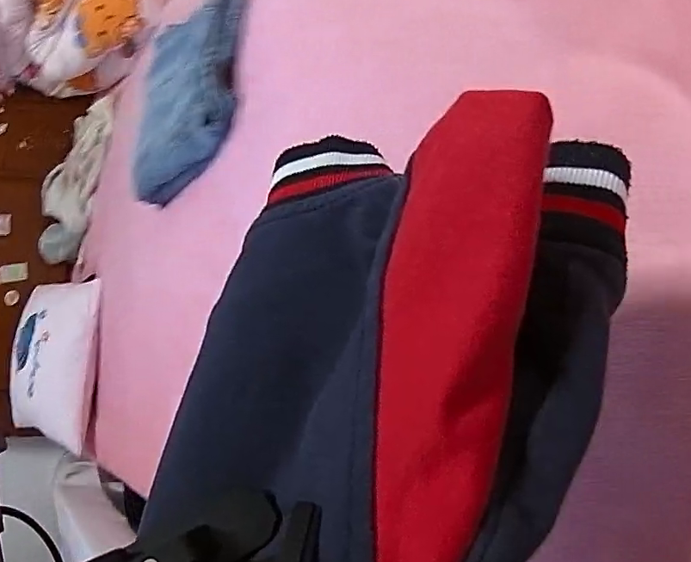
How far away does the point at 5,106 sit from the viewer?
4.367 feet

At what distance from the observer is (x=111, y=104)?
128.2cm

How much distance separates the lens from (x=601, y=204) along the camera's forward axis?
0.107 meters

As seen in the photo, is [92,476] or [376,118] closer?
[376,118]

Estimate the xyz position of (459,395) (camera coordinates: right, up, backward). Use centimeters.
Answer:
(1.9, -1.9, -8.7)

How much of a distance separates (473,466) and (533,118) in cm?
6.9

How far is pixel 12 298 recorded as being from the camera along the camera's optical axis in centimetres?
132.1

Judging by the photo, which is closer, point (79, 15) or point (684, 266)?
point (684, 266)

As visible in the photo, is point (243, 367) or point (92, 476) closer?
point (243, 367)

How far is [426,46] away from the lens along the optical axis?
0.301 meters

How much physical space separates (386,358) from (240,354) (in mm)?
64

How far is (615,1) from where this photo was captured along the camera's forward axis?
19.7 centimetres

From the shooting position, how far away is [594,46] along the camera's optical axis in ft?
0.679

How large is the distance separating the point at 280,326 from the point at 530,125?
86 millimetres

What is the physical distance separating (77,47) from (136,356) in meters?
0.891

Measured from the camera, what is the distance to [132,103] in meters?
1.093

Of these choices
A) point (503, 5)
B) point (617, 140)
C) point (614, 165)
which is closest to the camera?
point (614, 165)

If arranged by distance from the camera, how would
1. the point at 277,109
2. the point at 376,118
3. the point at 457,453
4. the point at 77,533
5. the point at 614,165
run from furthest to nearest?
the point at 77,533
the point at 277,109
the point at 376,118
the point at 614,165
the point at 457,453

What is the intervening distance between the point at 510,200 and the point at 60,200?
4.858 feet

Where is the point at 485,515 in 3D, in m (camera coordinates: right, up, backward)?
(0.024, -0.040, -0.081)

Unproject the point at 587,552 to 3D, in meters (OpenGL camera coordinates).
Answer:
(0.100, -0.109, -0.179)

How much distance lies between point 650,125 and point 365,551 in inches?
7.62

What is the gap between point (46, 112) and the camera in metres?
1.401
